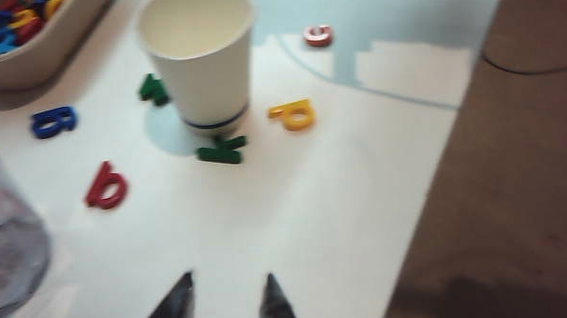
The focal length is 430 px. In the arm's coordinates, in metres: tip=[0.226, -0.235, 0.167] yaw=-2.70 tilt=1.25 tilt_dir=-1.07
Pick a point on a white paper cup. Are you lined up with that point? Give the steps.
White paper cup: pixel (195, 26)
Spot straight below the gripper: below the image
Gap right in the image ≈ -0.057 m
Gap up in the image ≈ 0.211 m
Image right, in the arm's axes = (cos(yaw), sin(yaw)) = (cos(-2.70), sin(-2.70)) = (-0.904, -0.427)
Image up, in the arm's axes = (-sin(yaw), cos(yaw)) = (0.427, -0.904)
Move = gap right · image right + gap up · image up = -0.057 · (-0.904, -0.427) + 0.211 · (0.427, -0.904) = (0.142, -0.166) m
Target = tip + move = (0.226, -0.235) + (0.142, -0.166) = (0.368, -0.401) m
Distance to move = √(0.142² + (-0.166)²) = 0.218 m
Lined up (within 0.02 m)? 0.218 ≥ 0.02, so no
